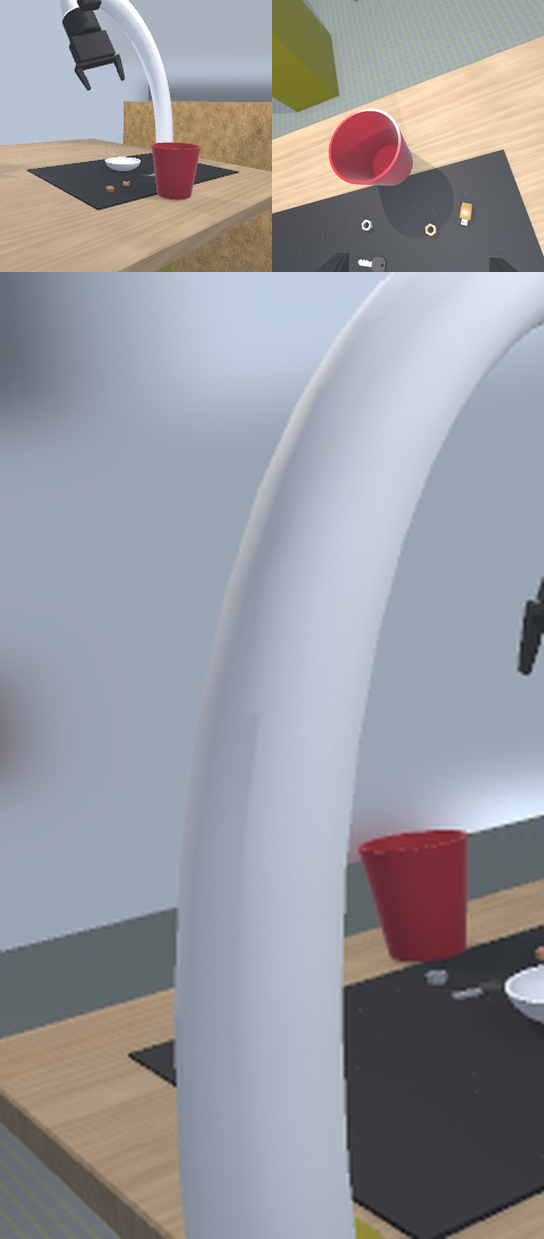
Quick one: depth of the plug seen at (465, 213)? Say it as you would aloud. Thirty-one centimetres
If you stretched a string from the key seen at (375, 263) straight to the spot at pixel (473, 245), how long would it be? Say it as you would aloud. Thirteen centimetres
what is distance of the key seen at (375, 263) to the camera
Say it as you would aloud. Thirty-three centimetres
Order the spot at pixel (473, 245) and the cup seen at (370, 149) by distance to the camera: which is closest? The spot at pixel (473, 245)
What distance separates the nut seen at (427, 230) from the camera? Say it as you would aloud. Thirty-two centimetres
Estimate the real-world distance between the cup seen at (370, 149) and the plug seen at (465, 213). Say it as you would aloud. Sixteen centimetres
From where this photo was taken, how far away is the spot at pixel (416, 29)? Say it as you would aloud. One hundred fifty-one centimetres
